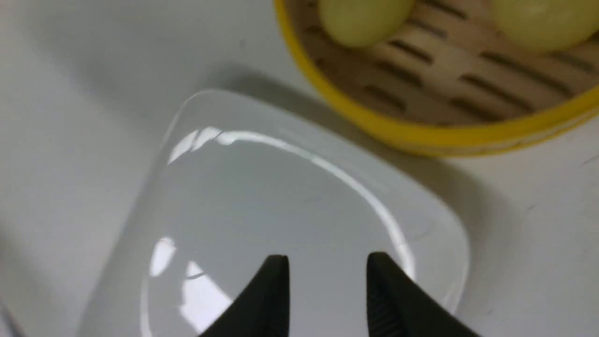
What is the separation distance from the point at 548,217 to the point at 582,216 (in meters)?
0.017

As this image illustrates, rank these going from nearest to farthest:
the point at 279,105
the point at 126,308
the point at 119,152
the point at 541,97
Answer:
the point at 541,97
the point at 279,105
the point at 126,308
the point at 119,152

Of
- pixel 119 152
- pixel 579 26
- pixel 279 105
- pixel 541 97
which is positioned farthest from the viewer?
pixel 119 152

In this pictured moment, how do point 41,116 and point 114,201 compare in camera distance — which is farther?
point 41,116

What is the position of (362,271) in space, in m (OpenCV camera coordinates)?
(0.034, 0.061, 0.270)

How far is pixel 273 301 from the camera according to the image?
0.295 feet

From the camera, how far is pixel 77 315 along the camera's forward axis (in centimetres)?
35.8

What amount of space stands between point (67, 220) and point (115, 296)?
3.43 inches

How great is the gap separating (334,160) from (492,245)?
108 millimetres

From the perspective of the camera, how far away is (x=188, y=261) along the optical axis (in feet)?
1.056

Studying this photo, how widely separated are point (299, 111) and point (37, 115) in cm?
27.6

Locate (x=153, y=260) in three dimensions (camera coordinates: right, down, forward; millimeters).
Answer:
(-121, 66, 334)

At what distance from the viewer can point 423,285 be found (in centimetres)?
25.4

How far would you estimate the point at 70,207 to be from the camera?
0.376 m

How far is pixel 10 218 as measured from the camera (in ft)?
1.324

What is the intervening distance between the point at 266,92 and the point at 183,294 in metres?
0.163

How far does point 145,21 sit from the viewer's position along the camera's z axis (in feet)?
1.218

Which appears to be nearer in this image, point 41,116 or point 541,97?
point 541,97

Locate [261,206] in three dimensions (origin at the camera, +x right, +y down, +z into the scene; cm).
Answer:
(-3.3, 2.1, 30.3)

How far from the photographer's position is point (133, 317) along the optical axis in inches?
13.18

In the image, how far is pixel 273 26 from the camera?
1.050 feet

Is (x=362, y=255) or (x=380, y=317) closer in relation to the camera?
(x=380, y=317)

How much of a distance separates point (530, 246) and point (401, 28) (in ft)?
0.480
